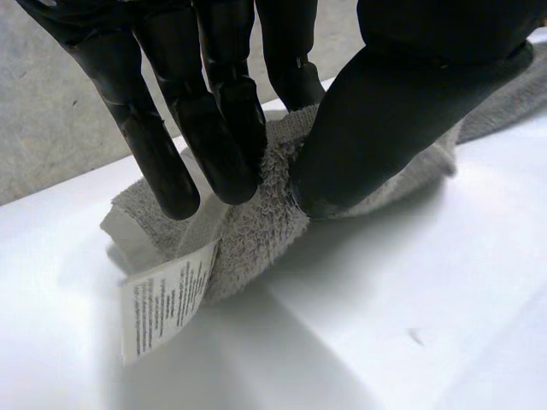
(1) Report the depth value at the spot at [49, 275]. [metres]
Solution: 0.287 m
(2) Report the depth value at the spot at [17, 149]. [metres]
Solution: 0.473 m
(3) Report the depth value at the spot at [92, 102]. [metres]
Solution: 0.504 m
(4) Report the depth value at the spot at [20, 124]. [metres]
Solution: 0.466 m
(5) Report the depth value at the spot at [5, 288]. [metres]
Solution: 0.284 m
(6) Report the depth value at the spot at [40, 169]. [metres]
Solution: 0.494 m
